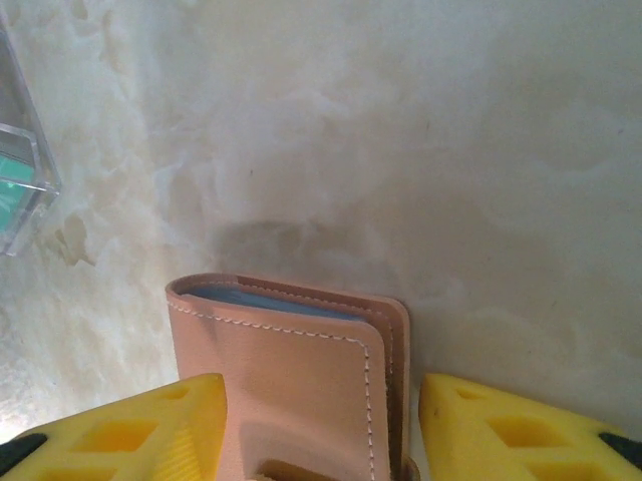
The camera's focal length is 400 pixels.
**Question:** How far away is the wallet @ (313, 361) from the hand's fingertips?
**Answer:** 1.4 cm.

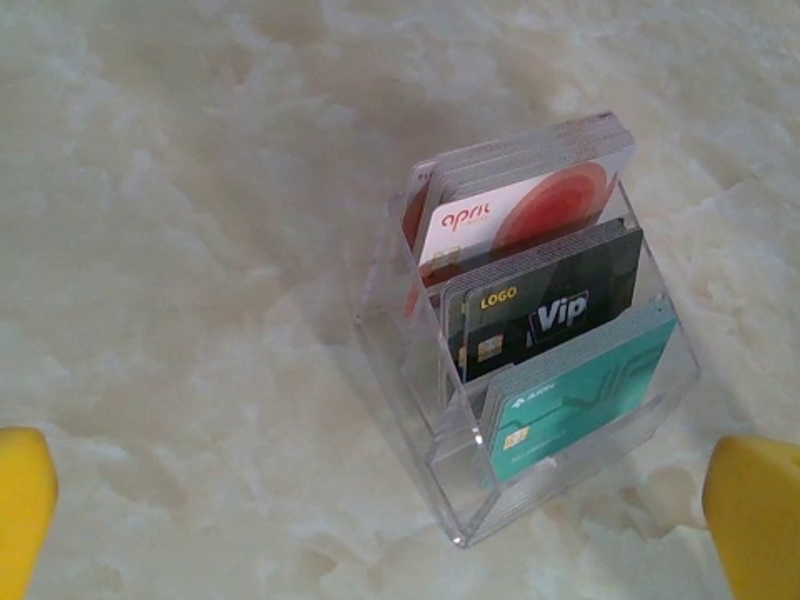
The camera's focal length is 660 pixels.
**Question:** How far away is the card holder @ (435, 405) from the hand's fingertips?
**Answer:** 13.6 cm.

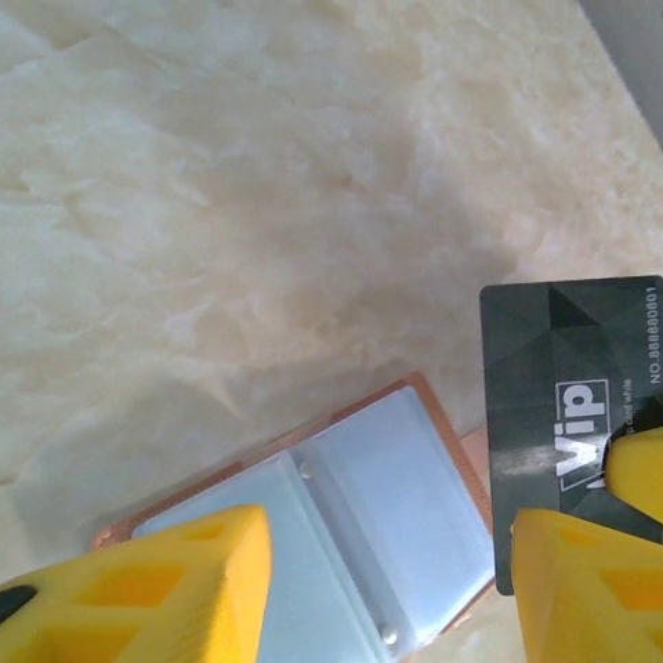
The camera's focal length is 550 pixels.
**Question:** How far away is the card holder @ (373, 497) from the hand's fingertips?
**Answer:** 14.1 cm.

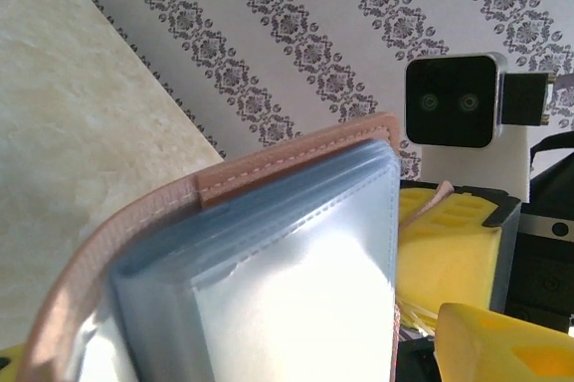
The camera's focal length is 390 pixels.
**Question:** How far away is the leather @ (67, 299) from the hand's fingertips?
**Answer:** 5.6 cm.

